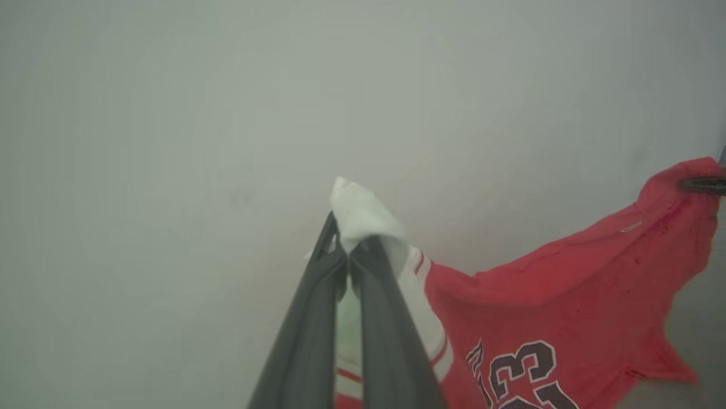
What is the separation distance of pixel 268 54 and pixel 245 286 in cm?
24.1

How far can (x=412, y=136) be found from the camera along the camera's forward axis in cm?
30.7

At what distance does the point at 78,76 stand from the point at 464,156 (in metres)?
0.390

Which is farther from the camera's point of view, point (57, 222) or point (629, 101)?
point (629, 101)

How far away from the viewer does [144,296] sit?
27.8cm

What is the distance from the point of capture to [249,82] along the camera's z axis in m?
0.249

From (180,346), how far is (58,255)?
154 millimetres

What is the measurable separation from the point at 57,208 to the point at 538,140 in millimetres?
530

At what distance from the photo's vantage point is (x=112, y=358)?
0.949 feet

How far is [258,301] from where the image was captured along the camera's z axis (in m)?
0.315

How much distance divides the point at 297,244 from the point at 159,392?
0.843 feet

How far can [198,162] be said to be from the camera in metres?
0.255

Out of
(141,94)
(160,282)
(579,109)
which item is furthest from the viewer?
(579,109)

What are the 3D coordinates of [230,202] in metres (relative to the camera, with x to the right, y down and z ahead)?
(-0.131, 0.007, 0.273)

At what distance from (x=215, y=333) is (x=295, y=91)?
0.287 meters

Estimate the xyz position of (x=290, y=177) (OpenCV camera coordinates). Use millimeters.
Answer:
(-74, -19, 283)

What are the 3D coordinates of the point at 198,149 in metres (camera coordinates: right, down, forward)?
(-0.152, -0.043, 0.252)

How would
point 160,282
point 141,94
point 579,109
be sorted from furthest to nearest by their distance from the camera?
1. point 579,109
2. point 160,282
3. point 141,94

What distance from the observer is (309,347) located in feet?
0.189

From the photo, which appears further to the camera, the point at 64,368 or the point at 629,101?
the point at 629,101

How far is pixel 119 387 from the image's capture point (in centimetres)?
30.4

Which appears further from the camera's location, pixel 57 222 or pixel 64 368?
pixel 64 368

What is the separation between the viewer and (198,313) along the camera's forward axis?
0.984 feet
